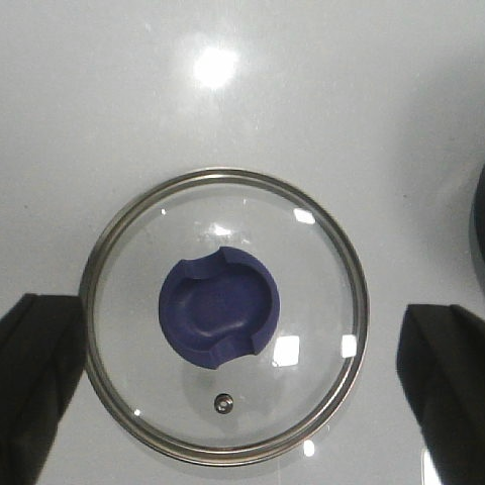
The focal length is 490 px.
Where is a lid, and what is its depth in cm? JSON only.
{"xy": [224, 293], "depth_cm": 25.5}
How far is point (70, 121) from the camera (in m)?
0.327
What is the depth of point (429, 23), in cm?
33.3
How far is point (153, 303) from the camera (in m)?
0.302
